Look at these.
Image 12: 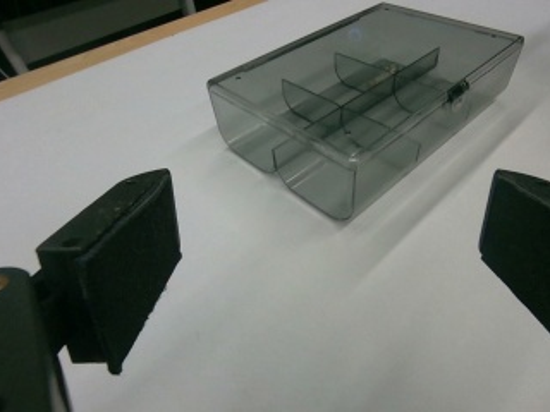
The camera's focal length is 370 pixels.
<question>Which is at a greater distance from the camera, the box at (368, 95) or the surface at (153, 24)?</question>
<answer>surface at (153, 24)</answer>
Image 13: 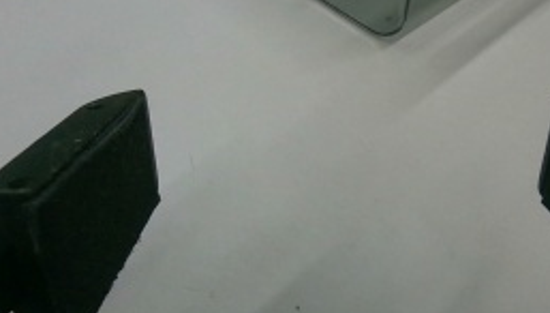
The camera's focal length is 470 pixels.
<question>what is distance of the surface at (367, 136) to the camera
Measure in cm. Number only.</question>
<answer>16.3</answer>
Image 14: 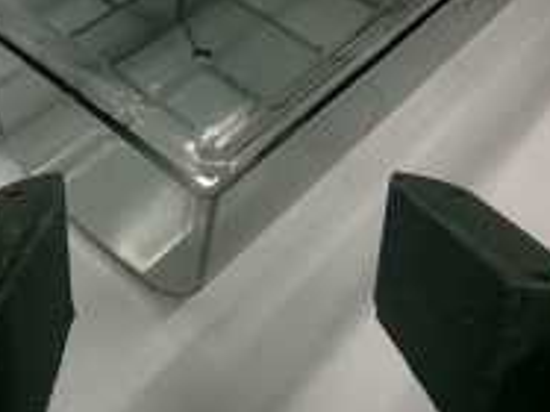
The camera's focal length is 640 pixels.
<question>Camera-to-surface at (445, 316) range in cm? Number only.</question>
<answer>8.5</answer>
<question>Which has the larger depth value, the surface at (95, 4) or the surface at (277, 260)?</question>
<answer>surface at (95, 4)</answer>
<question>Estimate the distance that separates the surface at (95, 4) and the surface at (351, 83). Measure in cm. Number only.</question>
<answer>10.4</answer>
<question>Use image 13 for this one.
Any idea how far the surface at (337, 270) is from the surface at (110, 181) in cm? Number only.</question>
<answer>7.4</answer>
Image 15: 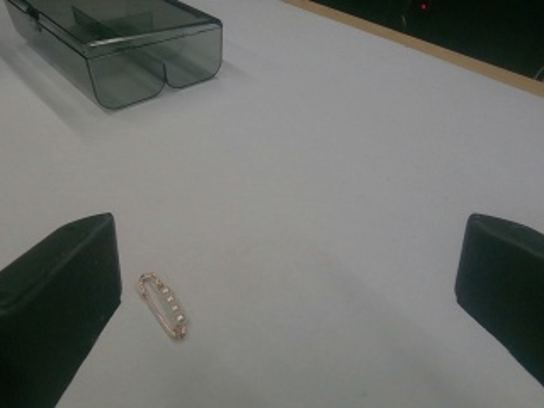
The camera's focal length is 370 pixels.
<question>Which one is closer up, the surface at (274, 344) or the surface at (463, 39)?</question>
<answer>surface at (274, 344)</answer>
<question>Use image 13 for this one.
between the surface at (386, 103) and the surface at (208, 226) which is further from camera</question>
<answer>surface at (386, 103)</answer>
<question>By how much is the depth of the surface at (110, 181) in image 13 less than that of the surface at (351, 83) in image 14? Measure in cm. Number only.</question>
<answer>3.9</answer>
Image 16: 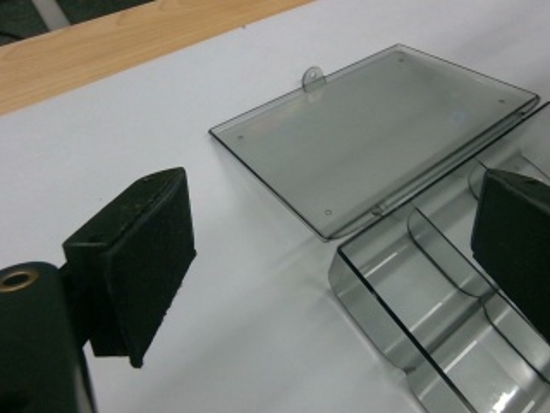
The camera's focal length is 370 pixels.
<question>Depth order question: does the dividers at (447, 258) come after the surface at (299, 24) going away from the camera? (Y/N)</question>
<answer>N</answer>
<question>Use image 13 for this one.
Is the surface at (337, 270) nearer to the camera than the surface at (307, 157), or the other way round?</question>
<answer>surface at (337, 270)</answer>
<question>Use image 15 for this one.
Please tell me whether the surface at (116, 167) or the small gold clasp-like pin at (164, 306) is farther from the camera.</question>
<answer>surface at (116, 167)</answer>
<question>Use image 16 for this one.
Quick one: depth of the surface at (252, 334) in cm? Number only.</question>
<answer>19.3</answer>
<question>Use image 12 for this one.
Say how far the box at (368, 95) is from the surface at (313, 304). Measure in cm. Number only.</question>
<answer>15.6</answer>
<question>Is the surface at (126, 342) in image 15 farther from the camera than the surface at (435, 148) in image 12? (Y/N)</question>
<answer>N</answer>
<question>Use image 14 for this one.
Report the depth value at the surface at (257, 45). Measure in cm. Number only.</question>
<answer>18.9</answer>
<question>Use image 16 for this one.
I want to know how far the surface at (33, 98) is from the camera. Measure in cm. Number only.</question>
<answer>29.4</answer>
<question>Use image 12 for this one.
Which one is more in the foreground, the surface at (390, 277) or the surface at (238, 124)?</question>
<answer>surface at (390, 277)</answer>
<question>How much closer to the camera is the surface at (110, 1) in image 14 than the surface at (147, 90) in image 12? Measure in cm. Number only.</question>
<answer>15.7</answer>
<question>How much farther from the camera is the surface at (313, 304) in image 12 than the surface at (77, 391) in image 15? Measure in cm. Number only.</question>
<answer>4.0</answer>
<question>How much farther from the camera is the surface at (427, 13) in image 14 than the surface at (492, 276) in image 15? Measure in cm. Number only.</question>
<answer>5.5</answer>
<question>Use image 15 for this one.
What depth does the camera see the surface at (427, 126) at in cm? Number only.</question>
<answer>31.1</answer>
